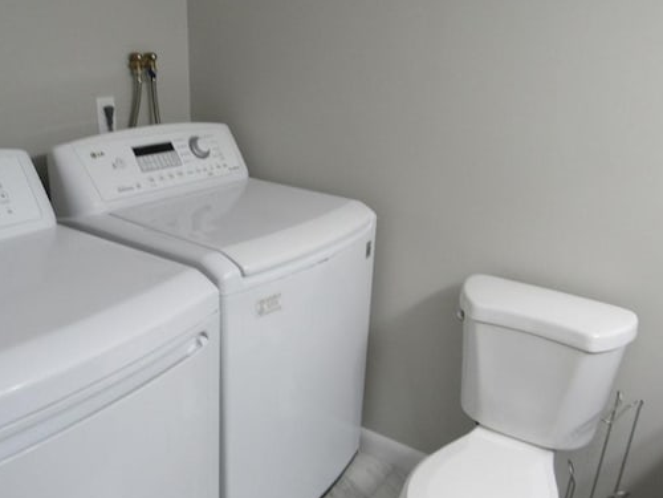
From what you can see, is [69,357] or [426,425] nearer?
[69,357]

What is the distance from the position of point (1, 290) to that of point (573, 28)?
4.46 ft

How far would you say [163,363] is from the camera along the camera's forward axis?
1155 mm

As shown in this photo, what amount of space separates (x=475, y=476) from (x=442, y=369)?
1.67 feet

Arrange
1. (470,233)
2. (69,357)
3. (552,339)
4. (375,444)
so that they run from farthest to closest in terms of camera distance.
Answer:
(375,444) → (470,233) → (552,339) → (69,357)

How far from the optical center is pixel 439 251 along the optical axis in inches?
72.0

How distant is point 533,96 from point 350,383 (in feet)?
3.14

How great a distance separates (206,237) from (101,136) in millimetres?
482

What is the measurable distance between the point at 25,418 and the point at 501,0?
4.55 ft

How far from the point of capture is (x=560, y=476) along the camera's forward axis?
5.91 ft

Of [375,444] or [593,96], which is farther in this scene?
[375,444]

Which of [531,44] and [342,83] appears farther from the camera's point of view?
[342,83]

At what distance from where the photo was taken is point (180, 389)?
1.22 m

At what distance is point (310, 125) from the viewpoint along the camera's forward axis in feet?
6.40

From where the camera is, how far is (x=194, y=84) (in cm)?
216

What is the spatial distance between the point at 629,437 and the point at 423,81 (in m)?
1.12

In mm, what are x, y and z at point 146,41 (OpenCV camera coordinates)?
(-566, -633, 1973)

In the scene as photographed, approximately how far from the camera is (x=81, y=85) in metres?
1.80

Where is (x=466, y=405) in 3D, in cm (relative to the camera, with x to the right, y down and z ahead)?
(37, 43, 169)

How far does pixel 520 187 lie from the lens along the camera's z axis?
5.45 ft

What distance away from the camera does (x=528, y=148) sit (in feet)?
5.33

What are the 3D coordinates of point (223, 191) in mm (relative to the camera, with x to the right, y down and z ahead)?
(-316, -167, 1865)

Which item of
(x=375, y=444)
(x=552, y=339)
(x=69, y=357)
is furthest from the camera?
(x=375, y=444)
